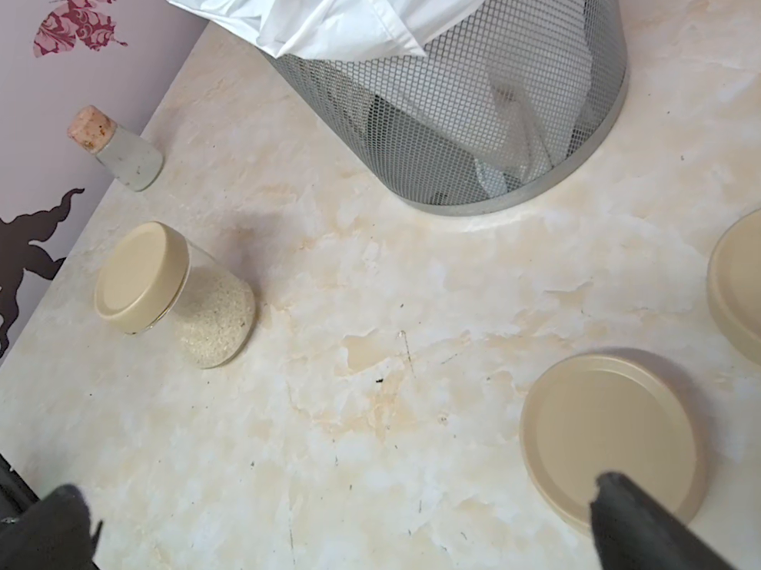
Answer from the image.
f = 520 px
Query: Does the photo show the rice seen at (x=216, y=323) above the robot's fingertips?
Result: Yes
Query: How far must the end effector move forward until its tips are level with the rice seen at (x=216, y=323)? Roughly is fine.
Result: 0.28m
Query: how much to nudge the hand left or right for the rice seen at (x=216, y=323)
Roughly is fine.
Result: Left 0.11m
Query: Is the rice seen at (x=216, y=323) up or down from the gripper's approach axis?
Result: Down
